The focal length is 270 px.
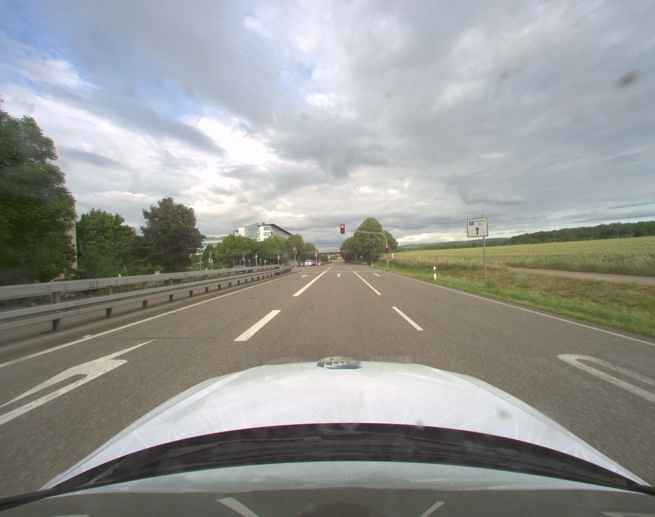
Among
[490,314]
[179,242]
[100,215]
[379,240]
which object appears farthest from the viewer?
[379,240]

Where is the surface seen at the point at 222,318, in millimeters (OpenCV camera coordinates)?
(-2801, 1592, 7372)

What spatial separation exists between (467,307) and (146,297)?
381 inches

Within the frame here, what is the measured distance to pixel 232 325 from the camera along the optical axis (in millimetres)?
6585

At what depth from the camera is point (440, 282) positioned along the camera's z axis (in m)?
16.3

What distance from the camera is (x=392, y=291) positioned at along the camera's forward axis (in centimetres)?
1268

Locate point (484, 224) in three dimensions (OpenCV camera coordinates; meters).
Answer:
(8.07, -1.71, 13.68)

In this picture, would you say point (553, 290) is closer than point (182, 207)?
Yes

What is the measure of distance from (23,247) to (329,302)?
20.6 m

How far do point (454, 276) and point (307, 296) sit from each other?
13.2 m

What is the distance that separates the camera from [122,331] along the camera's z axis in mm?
6205

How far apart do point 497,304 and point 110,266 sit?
27.1 meters

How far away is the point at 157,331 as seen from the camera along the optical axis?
241 inches

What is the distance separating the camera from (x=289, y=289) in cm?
1436

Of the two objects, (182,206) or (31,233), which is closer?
(31,233)

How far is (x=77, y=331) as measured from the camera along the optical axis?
5.87 m

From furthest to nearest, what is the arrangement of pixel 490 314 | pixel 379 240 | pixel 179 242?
pixel 379 240 → pixel 179 242 → pixel 490 314

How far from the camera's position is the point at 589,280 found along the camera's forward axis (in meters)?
11.0

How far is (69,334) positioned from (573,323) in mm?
10738

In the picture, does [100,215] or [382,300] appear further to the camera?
[100,215]

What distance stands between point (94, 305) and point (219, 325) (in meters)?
2.96

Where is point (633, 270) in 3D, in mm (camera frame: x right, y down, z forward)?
(14842, 568, 12707)

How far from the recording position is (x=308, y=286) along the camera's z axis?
51.2 ft
